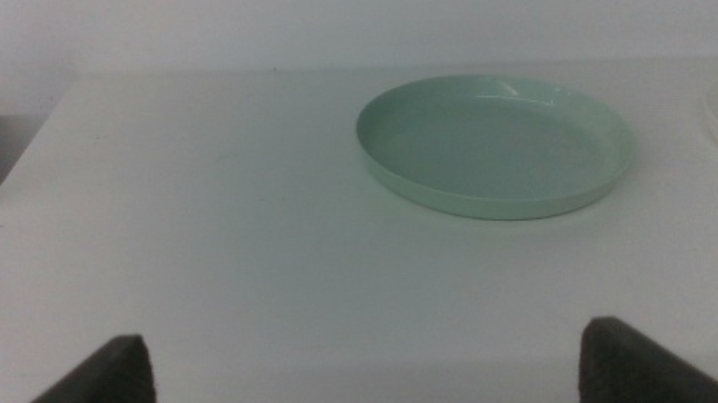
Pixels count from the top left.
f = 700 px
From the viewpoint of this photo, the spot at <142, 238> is 41.1 cm away.
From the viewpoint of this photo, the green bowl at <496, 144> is 50.5 cm away.
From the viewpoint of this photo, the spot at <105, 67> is 62.0 cm away.
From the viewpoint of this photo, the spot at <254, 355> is 33.0 cm away.
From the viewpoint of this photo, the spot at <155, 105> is 57.6 cm away.
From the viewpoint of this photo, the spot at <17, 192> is 45.7 cm away.
